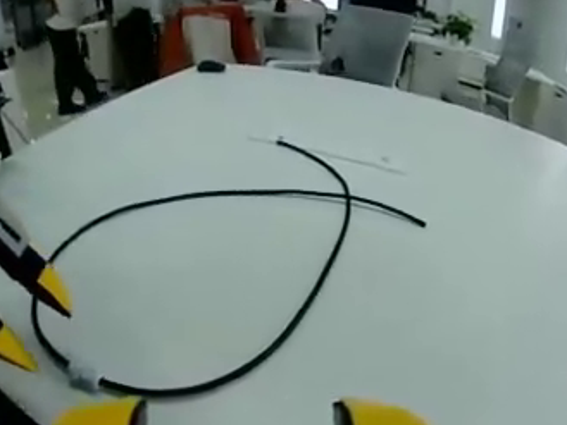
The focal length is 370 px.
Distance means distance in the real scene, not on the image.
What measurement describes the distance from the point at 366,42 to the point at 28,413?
5.451 ft

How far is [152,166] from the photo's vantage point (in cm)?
56.8

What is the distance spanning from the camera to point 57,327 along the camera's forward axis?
294 millimetres

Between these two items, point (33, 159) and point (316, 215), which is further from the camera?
point (33, 159)

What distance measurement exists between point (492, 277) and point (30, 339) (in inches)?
20.76

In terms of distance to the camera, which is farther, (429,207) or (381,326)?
(429,207)

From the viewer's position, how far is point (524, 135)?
923mm

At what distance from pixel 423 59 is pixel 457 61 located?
0.291 metres

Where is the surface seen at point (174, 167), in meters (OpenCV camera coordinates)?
(-0.174, -0.075, 0.568)

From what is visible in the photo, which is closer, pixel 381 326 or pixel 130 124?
pixel 381 326

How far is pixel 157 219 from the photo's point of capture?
0.450m

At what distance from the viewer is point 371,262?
1.337ft

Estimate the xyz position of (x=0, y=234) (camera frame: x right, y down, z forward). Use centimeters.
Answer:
(-20.5, 1.2, 20.6)

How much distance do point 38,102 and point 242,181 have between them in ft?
13.601

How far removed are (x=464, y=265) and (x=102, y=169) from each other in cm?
57.0

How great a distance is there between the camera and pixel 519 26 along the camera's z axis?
3.794 m

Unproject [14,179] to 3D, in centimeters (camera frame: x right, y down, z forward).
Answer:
(-48.4, -7.2, 52.7)

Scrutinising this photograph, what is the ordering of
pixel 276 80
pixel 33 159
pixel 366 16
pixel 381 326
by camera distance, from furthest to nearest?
1. pixel 366 16
2. pixel 276 80
3. pixel 33 159
4. pixel 381 326

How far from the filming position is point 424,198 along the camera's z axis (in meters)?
0.536

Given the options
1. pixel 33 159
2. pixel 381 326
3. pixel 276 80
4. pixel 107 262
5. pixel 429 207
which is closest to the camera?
pixel 381 326

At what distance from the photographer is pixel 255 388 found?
0.887 feet

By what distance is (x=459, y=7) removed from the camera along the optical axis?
13.107 feet

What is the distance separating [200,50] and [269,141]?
1.889 m
